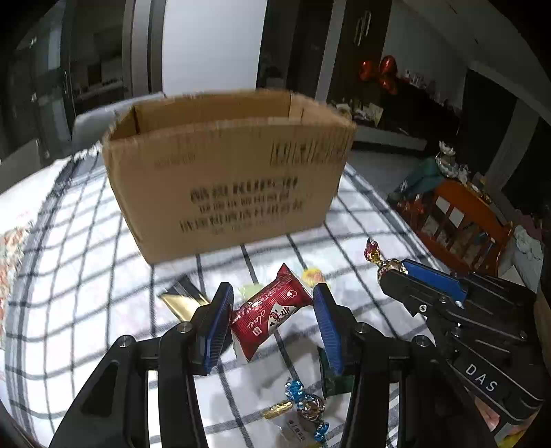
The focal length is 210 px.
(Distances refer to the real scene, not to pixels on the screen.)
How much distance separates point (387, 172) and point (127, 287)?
2.55 m

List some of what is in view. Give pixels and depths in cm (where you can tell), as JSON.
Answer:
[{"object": "green candy", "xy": [249, 289]}, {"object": "cardboard box", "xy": [227, 179], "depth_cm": 17.4}, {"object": "wrapper", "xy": [296, 433]}]

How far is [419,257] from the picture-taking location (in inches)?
10.95

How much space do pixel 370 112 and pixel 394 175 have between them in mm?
844

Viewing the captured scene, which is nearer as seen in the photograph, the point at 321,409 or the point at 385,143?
the point at 321,409

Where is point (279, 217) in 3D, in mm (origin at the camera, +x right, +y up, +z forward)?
(7, 19, 240)

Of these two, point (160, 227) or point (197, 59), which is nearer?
point (160, 227)

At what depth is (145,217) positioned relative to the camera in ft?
0.54

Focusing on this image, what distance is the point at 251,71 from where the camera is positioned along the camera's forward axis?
104.5cm

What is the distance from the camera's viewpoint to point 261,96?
0.831ft

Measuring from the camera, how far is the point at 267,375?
161mm

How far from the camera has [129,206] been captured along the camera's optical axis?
5.89 inches

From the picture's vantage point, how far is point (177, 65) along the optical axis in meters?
0.84

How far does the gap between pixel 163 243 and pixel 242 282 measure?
0.09 m

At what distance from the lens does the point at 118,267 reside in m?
0.21

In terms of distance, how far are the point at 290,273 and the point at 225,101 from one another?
0.801ft

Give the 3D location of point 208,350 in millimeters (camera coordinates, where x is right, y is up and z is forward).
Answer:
(-25, -45, 71)

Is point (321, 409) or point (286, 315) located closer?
point (286, 315)
